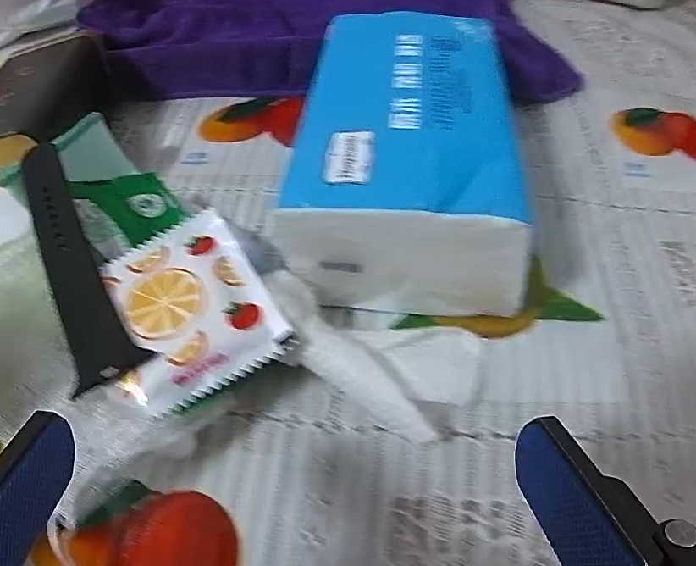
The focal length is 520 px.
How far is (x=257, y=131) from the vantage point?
292 millimetres

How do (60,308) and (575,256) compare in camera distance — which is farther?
(575,256)

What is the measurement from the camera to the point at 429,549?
150 mm

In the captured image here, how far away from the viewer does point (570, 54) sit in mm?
326

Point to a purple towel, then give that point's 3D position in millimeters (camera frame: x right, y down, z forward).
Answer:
(311, 6), at (-27, -230, 391)

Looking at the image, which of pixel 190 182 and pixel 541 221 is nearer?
pixel 541 221

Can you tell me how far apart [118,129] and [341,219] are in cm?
21.8

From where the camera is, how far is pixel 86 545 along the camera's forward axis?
0.502 ft

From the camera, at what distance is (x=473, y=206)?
16.5cm

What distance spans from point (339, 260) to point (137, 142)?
0.187 meters

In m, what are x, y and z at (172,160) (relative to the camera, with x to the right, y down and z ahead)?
(-0.101, -0.071, 0.283)

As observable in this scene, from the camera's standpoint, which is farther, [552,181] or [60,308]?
[552,181]

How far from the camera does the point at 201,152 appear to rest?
0.286 meters

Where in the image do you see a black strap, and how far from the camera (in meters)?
[72, 252], 0.175 meters

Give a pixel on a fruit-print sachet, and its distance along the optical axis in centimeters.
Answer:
(190, 311), 17.0 centimeters

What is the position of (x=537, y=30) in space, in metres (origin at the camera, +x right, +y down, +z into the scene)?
(0.150, -0.191, 0.350)

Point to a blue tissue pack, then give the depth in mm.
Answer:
(404, 150), 178 mm

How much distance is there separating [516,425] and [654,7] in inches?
17.95

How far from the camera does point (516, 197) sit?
0.546ft

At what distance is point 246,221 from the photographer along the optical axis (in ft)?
0.813

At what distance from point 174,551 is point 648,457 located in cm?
16.9
